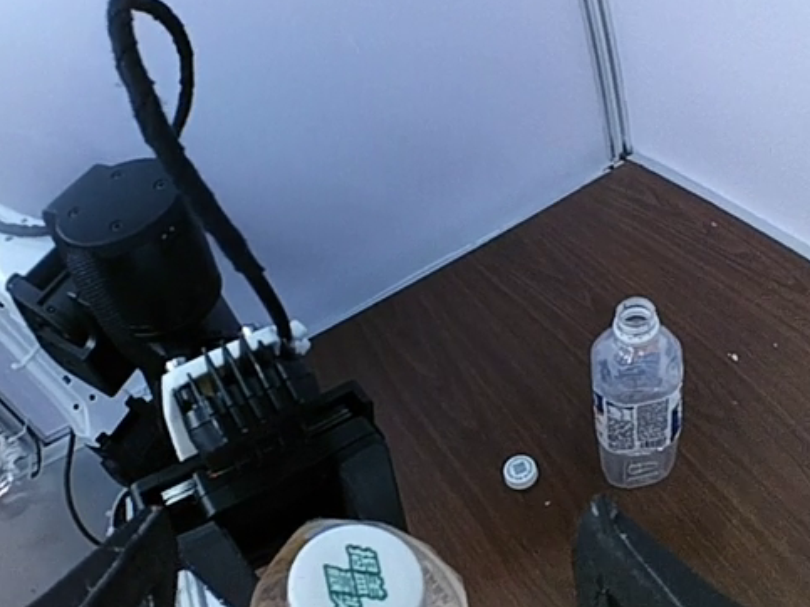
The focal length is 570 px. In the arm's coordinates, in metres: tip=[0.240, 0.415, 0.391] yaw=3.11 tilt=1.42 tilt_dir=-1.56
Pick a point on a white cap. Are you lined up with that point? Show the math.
White cap: pixel (356, 592)
Going straight down, the gripper lands at: (405, 578)
Error right in the image ≈ -0.010 m
Error up in the image ≈ -0.002 m
Image right, in the arm's axes = (cos(yaw), sin(yaw)) = (cos(3.11), sin(3.11)) = (-1.000, 0.032)
Image up, in the arm's axes = (-sin(yaw), cos(yaw)) = (-0.032, -1.000)
Move = error right × image right + error up × image up = -0.010 × (-1.000, 0.032) + (-0.002) × (-0.032, -1.000) = (0.010, 0.002) m
Goal = tip + move = (0.240, 0.415) + (0.010, 0.002) = (0.250, 0.417) m
Length of the move = √(0.010² + 0.002²) = 0.010 m
Lined up (within 0.02 m)? 0.010 < 0.02, so yes
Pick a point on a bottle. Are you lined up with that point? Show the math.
Bottle: pixel (636, 359)
Going straight down, the gripper lands at: (405, 578)
Error right in the image ≈ 0.113 m
Error up in the image ≈ 0.194 m
Image right, in the arm's axes = (cos(yaw), sin(yaw)) = (cos(3.11), sin(3.11)) = (-1.000, 0.032)
Image up, in the arm's axes = (-sin(yaw), cos(yaw)) = (-0.032, -1.000)
Move = error right × image right + error up × image up = 0.113 × (-1.000, 0.032) + 0.194 × (-0.032, -1.000) = (-0.119, -0.190) m
Goal = tip + move = (0.240, 0.415) + (-0.119, -0.190) = (0.121, 0.225) m
Length of the move = √((-0.119)² + (-0.190)²) = 0.224 m
Lined up (within 0.02 m)? 0.224 ≥ 0.02, so no
